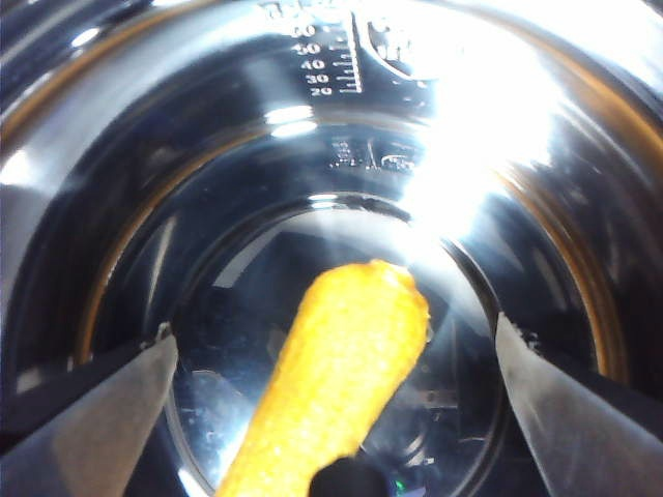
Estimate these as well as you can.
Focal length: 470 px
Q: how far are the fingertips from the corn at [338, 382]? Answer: About 1.4 cm straight-line.
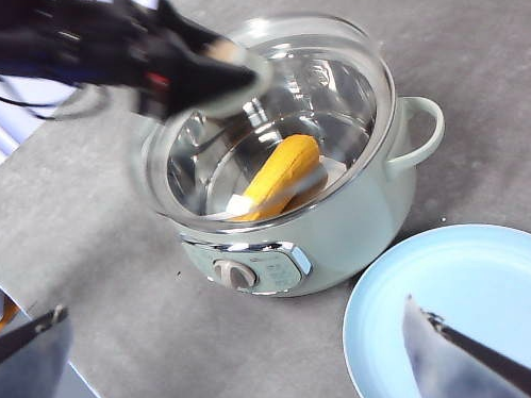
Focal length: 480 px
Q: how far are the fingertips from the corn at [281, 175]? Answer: About 33.9 cm straight-line.
